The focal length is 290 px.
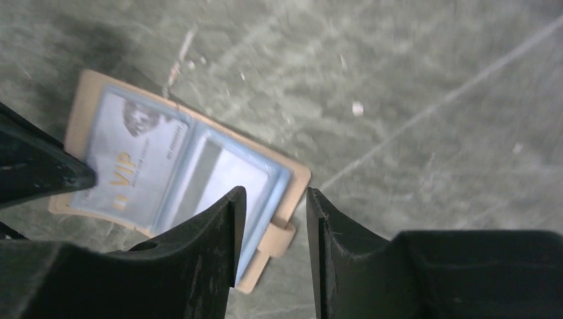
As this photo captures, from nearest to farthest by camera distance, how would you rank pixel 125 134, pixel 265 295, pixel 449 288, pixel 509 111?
pixel 449 288
pixel 509 111
pixel 125 134
pixel 265 295

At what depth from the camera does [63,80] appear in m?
0.206

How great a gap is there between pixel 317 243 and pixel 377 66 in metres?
0.123

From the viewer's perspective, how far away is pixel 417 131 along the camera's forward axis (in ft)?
0.583

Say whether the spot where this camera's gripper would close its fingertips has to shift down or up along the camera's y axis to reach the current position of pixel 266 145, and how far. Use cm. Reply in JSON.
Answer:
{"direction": "up", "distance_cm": 2.7}

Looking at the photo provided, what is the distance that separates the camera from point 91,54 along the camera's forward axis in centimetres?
19.9

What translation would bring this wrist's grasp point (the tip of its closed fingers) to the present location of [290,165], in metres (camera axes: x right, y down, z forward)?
(0.008, -0.014, 0.044)

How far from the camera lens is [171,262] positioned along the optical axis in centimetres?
5.6

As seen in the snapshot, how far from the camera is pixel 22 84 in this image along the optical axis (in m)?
0.212

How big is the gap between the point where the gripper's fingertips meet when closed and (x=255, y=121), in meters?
0.062

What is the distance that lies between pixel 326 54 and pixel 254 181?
0.310 ft

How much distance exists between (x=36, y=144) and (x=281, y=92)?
144 mm

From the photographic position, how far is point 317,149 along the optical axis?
18.9 centimetres

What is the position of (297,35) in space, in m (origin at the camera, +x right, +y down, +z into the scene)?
(0.007, -0.076, 0.177)

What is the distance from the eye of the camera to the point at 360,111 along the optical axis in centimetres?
18.0

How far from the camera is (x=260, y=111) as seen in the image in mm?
189

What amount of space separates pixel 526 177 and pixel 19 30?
353 millimetres

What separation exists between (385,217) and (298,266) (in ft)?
0.232

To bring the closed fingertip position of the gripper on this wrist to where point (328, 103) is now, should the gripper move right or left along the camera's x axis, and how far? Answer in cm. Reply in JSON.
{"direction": "right", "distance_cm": 3.2}

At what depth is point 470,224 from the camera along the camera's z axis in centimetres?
18.4

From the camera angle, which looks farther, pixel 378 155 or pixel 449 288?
pixel 378 155

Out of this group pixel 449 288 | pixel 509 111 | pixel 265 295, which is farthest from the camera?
pixel 265 295

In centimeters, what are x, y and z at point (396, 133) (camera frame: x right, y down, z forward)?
(6.8, -1.5, 18.0)

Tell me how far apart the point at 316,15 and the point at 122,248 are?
0.222 metres

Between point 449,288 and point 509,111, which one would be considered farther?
point 509,111

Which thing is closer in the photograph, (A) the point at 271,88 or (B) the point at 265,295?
(A) the point at 271,88

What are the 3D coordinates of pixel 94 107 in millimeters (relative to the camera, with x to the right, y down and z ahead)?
(-125, -33, 186)
